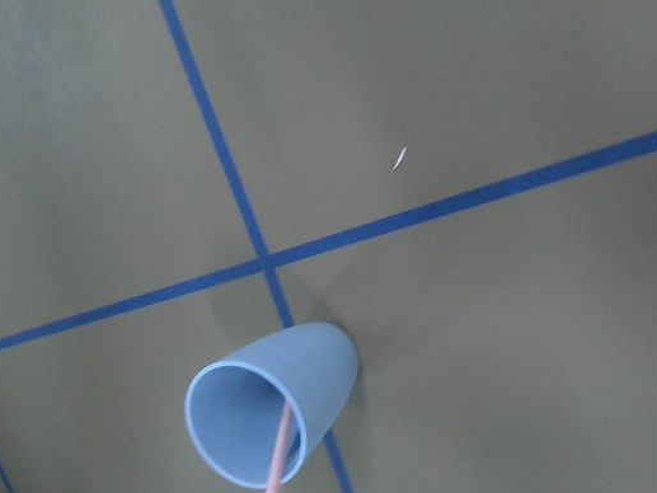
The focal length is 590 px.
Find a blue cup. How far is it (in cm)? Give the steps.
Pixel: (304, 365)
Edge pixels: (196, 448), (357, 367)
Span in pixels = √((357 − 196)² + (448 − 367)²) = 180 px
Real span ≈ 11.4 cm
Depth = focal length × real span ÷ span in pixels = 590 × 11.4 ÷ 180 = 37.4 cm
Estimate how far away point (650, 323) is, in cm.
33.6
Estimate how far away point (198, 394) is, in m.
0.346
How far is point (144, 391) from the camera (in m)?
0.498
